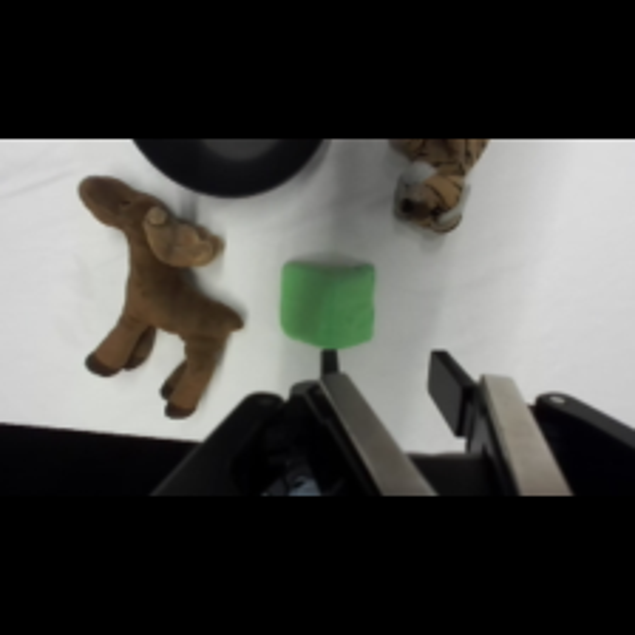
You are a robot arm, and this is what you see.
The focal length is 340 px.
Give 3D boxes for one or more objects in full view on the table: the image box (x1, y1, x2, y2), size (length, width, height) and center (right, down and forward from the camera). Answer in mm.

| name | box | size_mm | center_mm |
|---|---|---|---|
| brown moose plush toy | [79, 179, 244, 420] | [218, 136, 64] | [-145, -11, 337] |
| green block | [281, 264, 377, 349] | [98, 84, 43] | [12, -12, 354] |

